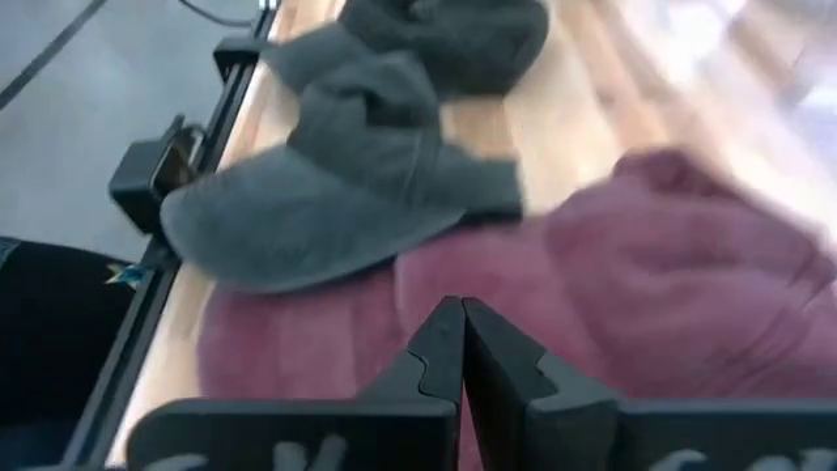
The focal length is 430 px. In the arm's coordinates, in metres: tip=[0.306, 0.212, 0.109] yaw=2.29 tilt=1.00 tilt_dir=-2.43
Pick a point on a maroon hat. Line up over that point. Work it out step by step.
Maroon hat: pixel (680, 262)
Where the gripper would land: (437, 427)
Gap right in the picture ≈ 0.107 m
Gap up in the picture ≈ 0.054 m
Picture right, in the arm's axes = (cos(yaw), sin(yaw)) = (cos(2.29), sin(2.29)) = (-0.659, 0.752)
Picture up, in the arm's axes = (-sin(yaw), cos(yaw)) = (-0.752, -0.659)
Move = gap right * picture right + gap up * picture up = 0.107 * (-0.659, 0.752) + 0.054 * (-0.752, -0.659) = (-0.111, 0.045) m
Goal = tip + move = (0.306, 0.212) + (-0.111, 0.045) = (0.195, 0.257) m
Distance to move = sqrt((-0.111)^2 + 0.045^2) = 0.120 m
Lined up before moving (within 0.02 m)? 0.120 >= 0.02, so no
